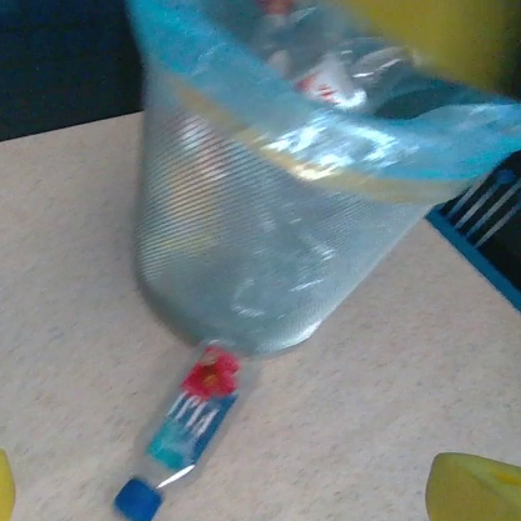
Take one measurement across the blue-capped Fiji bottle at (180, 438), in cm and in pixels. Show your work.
True size: about 15.1 cm
Edges: (130, 520), (233, 353)
Size in the image = sqrt((233 - 130)^2 + (520 - 353)^2) = 196 px
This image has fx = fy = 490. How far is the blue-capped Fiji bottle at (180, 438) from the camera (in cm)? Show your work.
Distance = focal length * true size / size in the image = 490 * 15.1 / 196 = 37.8 cm
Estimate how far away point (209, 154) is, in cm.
28.5
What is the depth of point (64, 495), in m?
0.369
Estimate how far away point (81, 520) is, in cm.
36.2
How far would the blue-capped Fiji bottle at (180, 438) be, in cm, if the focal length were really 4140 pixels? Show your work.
Distance = focal length * true size / size in the image = 4140 * 15.1 / 196 = 318.9 cm
